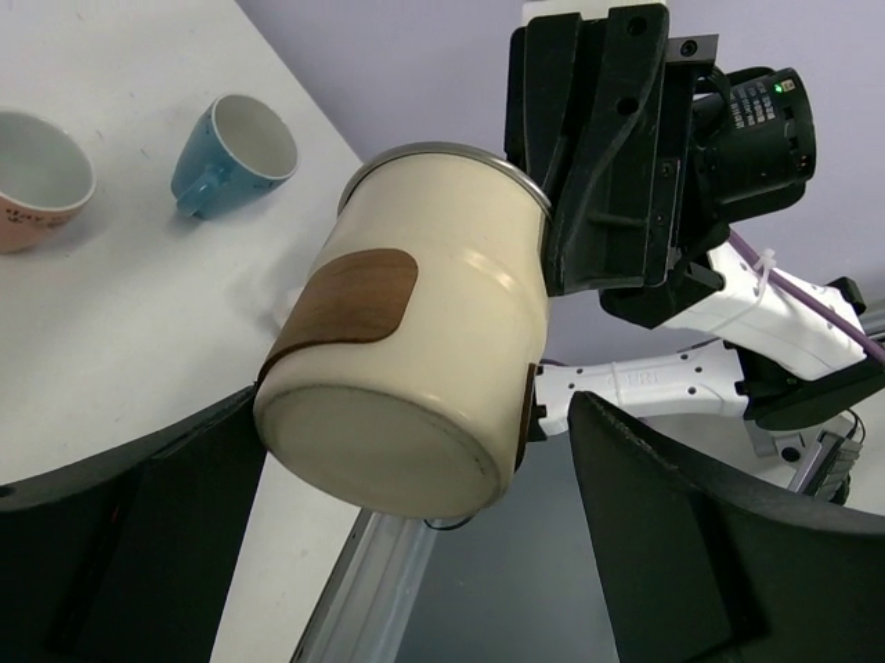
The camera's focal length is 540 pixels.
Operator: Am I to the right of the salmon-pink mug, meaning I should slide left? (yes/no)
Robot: Yes.
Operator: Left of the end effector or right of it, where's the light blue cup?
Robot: left
